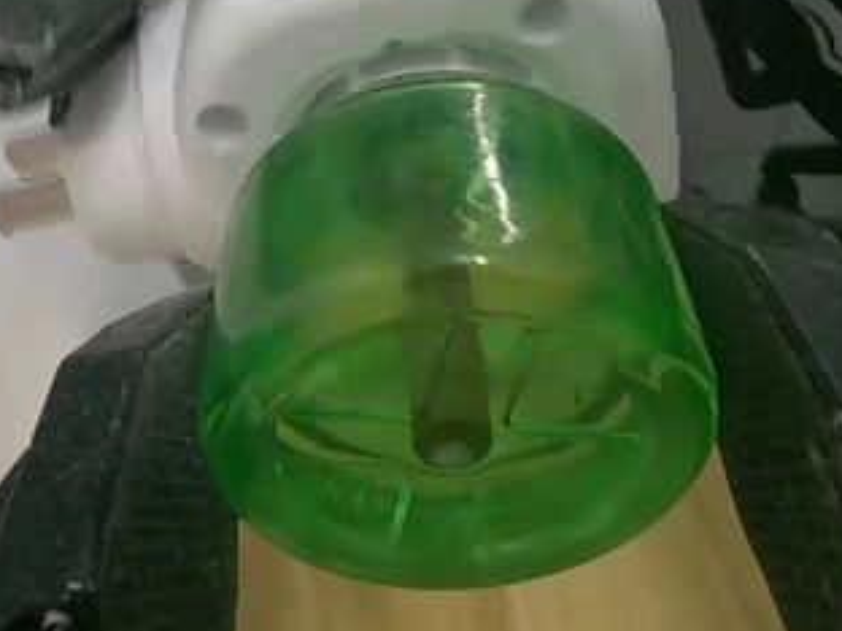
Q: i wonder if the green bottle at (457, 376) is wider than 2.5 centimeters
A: Yes.
